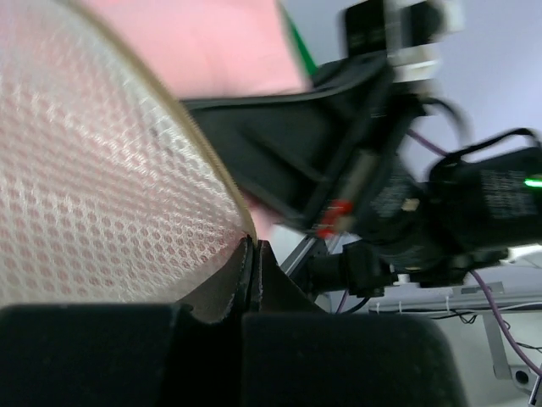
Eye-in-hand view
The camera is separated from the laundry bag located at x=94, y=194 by 122 millimetres.
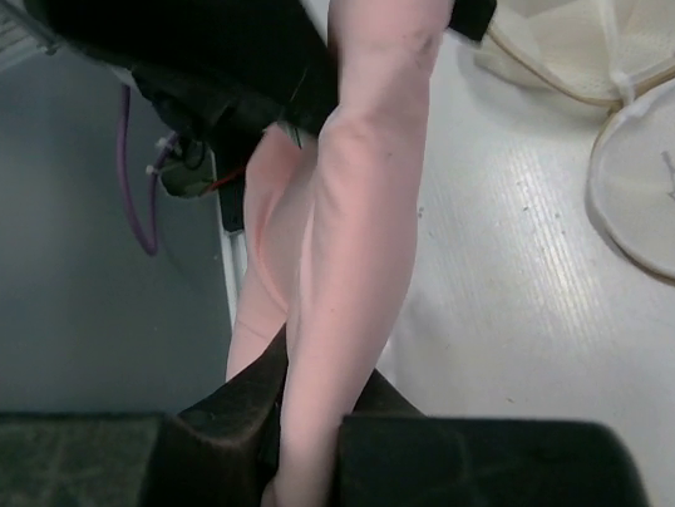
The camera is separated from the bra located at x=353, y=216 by 78 millimetres.
